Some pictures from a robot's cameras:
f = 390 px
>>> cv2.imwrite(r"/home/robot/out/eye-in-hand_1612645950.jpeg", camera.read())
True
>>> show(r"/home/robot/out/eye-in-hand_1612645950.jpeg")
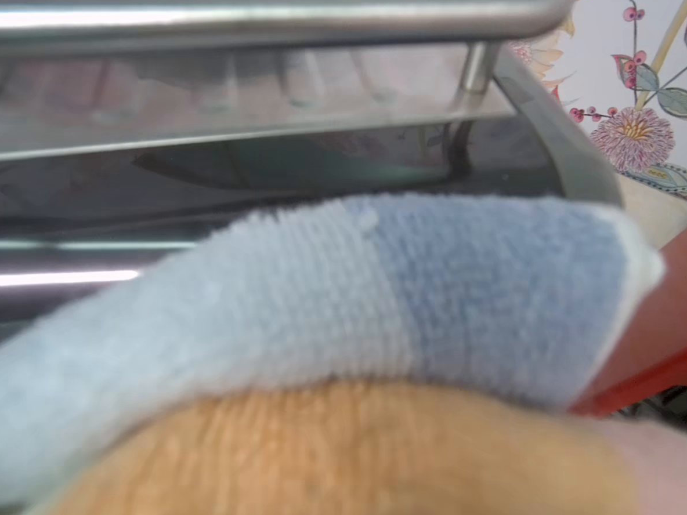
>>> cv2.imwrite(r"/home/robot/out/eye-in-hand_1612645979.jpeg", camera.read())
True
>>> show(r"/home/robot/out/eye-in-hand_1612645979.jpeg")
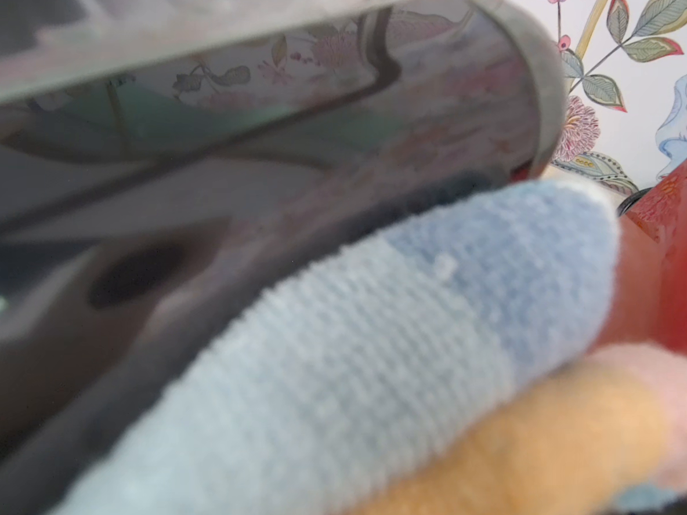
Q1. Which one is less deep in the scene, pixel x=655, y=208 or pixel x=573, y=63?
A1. Pixel x=655, y=208 is closer.

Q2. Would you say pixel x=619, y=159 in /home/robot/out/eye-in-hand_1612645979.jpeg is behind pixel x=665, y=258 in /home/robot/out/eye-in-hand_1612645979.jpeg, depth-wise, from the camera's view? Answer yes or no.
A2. yes

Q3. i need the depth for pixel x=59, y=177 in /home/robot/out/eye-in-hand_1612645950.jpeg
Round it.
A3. Approximately 8 cm.

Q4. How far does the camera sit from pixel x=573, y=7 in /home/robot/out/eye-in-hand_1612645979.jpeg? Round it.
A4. I'd say 39 cm.

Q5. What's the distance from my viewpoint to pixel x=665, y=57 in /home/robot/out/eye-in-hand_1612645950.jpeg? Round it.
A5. Roughly 42 cm.

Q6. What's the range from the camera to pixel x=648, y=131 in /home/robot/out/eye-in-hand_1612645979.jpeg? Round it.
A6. Maybe 43 cm.

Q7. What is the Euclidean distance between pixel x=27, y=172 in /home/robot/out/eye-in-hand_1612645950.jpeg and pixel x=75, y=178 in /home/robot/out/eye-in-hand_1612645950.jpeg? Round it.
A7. The distance is about 1 cm.

